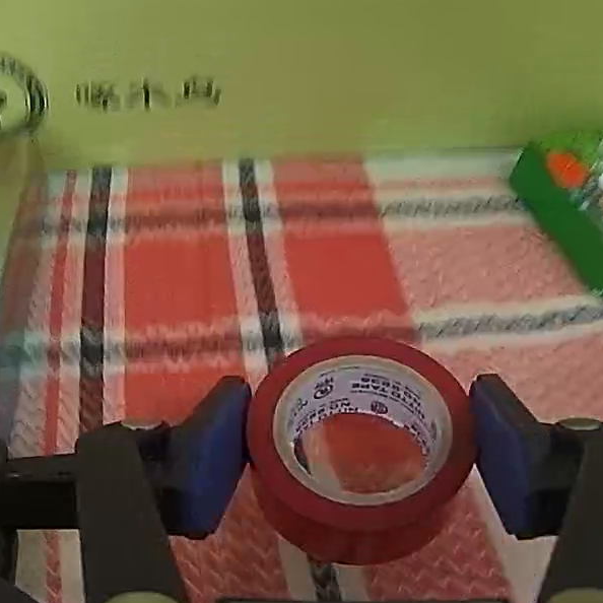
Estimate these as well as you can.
the red tape roll physical width: 4.0 cm.
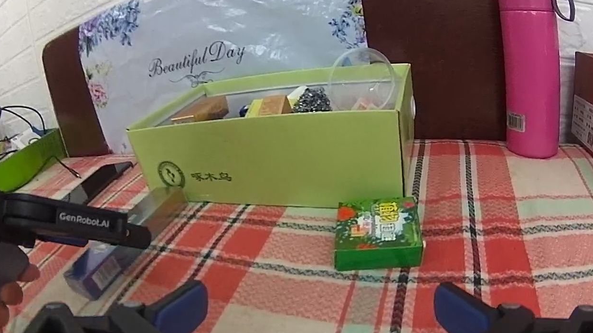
the green snack packet physical width: 6.0 cm.
